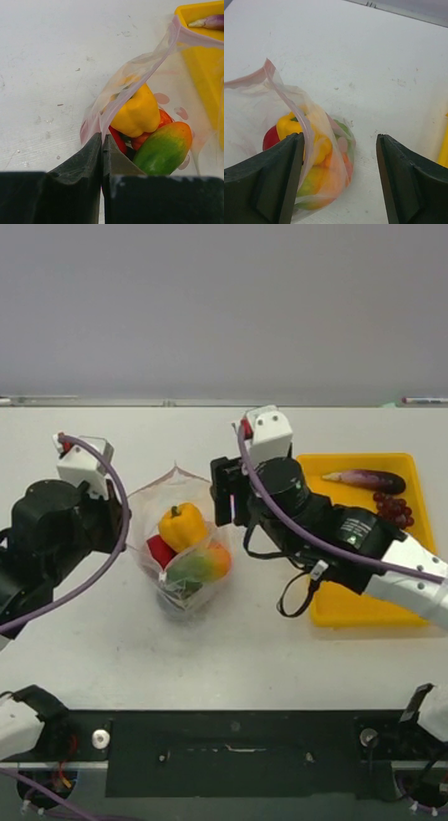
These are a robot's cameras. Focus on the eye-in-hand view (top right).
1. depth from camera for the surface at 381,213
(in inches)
Around 15.5 inches.
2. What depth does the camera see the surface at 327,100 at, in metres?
0.496 metres, roughly.
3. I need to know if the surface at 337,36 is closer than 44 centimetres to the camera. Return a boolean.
False
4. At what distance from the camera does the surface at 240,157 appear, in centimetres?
Looks like 47.0 centimetres.
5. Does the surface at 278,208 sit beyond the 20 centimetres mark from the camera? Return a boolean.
False
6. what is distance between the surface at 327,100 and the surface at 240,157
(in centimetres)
Roughly 23.8 centimetres.
